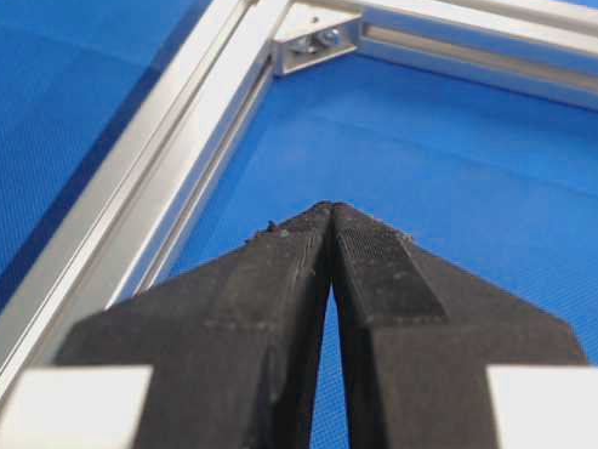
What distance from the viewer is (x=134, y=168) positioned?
0.822ft

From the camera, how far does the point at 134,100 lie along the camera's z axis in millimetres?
311

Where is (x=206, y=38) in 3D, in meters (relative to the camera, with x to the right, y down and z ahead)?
(-0.035, -0.070, 0.291)

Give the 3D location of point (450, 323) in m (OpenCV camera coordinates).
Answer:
(0.015, 0.010, 0.078)

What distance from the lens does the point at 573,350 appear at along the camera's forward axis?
0.233ft

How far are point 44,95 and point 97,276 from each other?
117mm

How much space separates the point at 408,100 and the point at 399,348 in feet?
0.83

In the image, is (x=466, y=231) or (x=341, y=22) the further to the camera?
(x=341, y=22)

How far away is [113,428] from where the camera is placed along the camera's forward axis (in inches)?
2.51

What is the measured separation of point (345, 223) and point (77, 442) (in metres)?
0.08

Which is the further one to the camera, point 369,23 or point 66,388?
point 369,23

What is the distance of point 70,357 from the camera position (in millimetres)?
72

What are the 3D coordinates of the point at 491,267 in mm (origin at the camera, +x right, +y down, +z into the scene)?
(66, 15, 264)

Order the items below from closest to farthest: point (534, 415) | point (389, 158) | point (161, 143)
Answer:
point (534, 415) → point (161, 143) → point (389, 158)

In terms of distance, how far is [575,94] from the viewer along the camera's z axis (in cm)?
30.7

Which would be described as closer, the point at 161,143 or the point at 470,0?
the point at 161,143

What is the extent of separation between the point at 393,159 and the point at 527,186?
0.167ft

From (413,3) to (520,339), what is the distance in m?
0.25

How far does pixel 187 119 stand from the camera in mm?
265

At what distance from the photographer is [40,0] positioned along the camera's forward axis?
349 mm

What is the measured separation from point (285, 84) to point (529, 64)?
3.93 inches

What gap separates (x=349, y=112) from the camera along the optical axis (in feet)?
1.01

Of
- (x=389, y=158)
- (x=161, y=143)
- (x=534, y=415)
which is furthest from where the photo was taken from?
(x=389, y=158)
